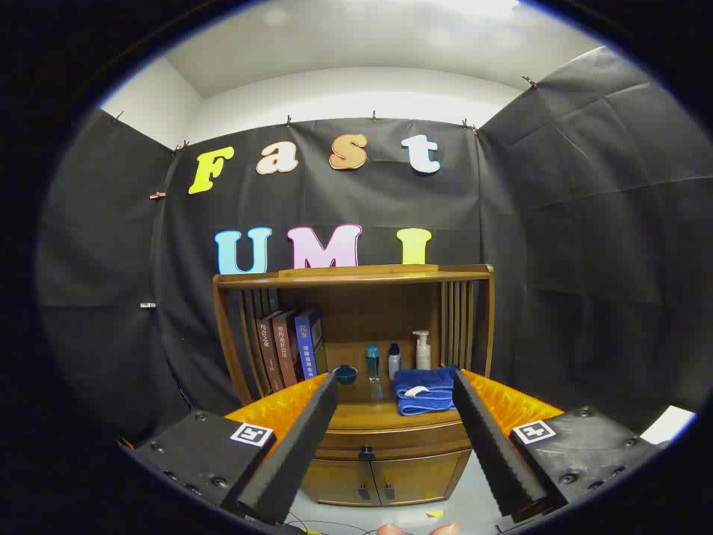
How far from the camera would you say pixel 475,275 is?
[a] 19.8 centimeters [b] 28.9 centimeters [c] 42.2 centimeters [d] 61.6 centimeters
c

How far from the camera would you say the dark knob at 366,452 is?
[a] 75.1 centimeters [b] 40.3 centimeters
b

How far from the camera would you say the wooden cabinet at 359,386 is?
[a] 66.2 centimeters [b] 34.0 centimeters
a

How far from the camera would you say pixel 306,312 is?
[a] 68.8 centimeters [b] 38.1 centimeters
a

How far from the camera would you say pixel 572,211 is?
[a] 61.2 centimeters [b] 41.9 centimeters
a

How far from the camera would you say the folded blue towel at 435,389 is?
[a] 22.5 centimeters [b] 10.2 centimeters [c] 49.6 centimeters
c

